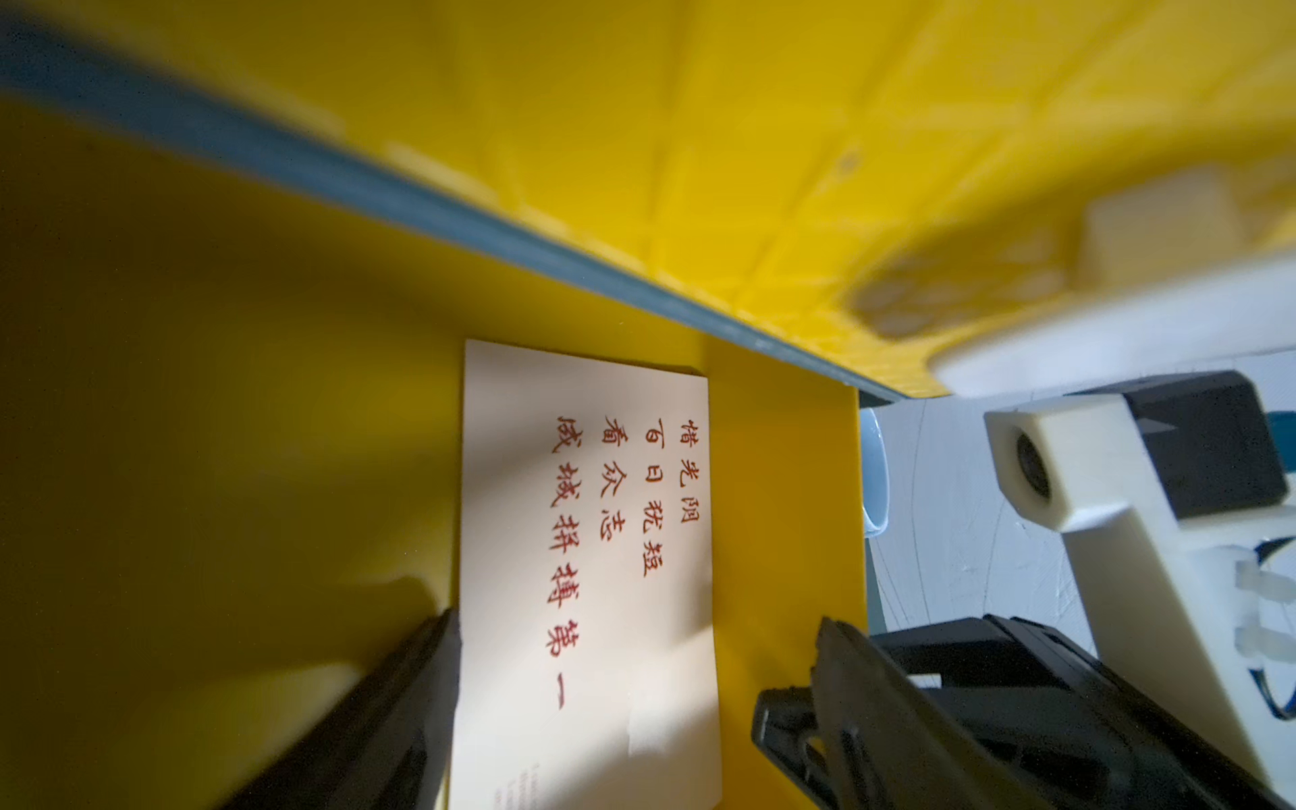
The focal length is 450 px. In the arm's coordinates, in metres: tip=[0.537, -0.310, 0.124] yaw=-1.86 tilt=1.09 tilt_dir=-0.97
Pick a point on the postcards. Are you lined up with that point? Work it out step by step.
Postcards: pixel (589, 520)
Spot straight below the gripper: (553, 633)
Offset right in the picture: about 0.008 m
Offset up in the picture: about 0.025 m
Picture right, in the arm's axes = (cos(yaw), sin(yaw)) = (cos(-1.86), sin(-1.86)) = (-0.285, -0.958)
Picture up, in the arm's axes = (-sin(yaw), cos(yaw)) = (0.958, -0.285)
Move = offset right * picture right + offset up * picture up = 0.008 * (-0.285, -0.958) + 0.025 * (0.958, -0.285) = (0.022, -0.015) m
Goal = tip + move = (0.537, -0.310) + (0.022, -0.015) = (0.559, -0.325) m
Length of the move = sqrt(0.022^2 + (-0.015)^2) = 0.027 m
Lined up (within 0.02 m)? 0.027 >= 0.02, so no
